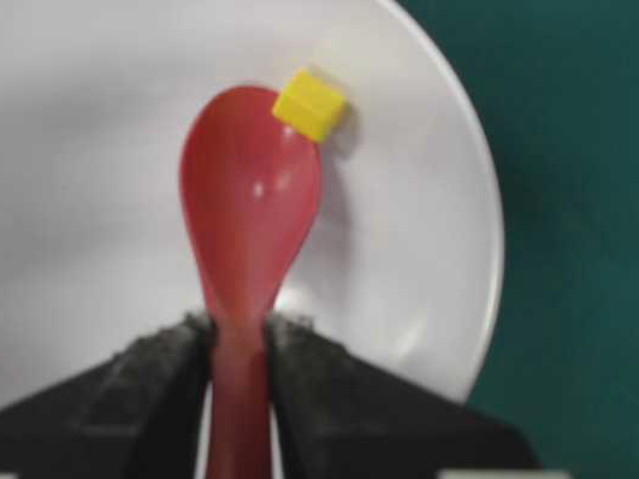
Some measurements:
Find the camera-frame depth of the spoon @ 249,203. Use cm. 18.5
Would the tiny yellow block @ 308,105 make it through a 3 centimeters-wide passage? yep
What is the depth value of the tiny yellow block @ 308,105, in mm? 195
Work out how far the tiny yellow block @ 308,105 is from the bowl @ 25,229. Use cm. 8.6
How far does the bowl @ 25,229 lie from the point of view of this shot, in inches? 8.6
